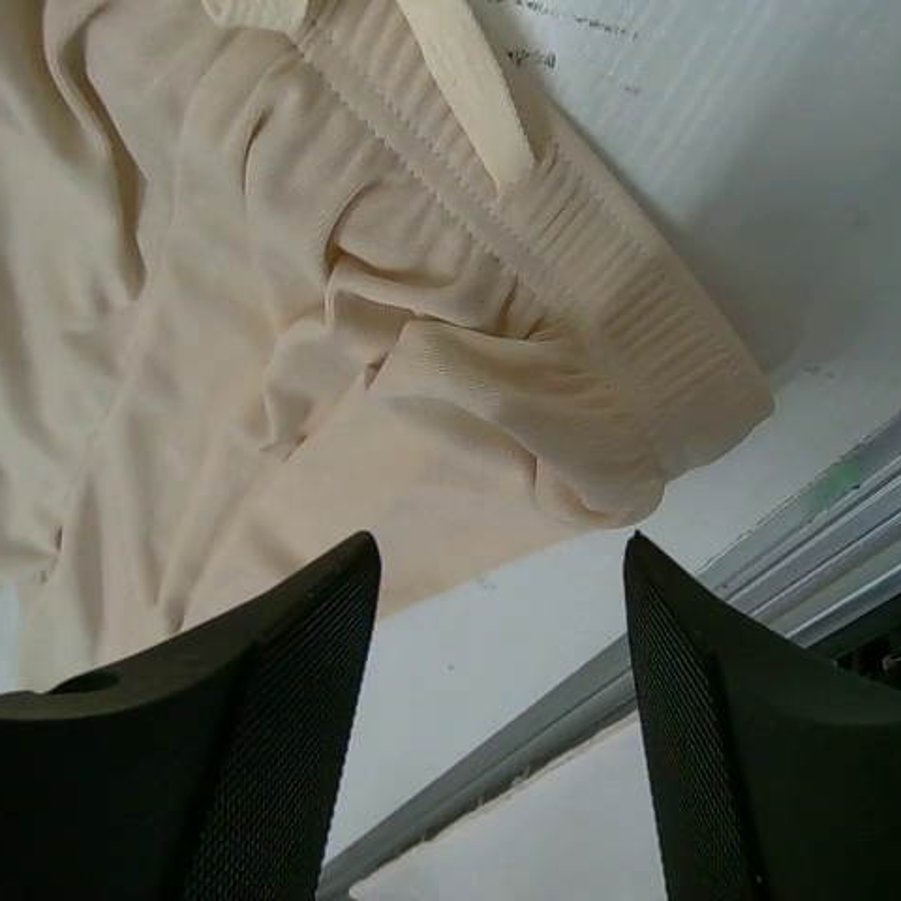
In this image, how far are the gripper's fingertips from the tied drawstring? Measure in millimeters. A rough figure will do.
About 104 millimeters.

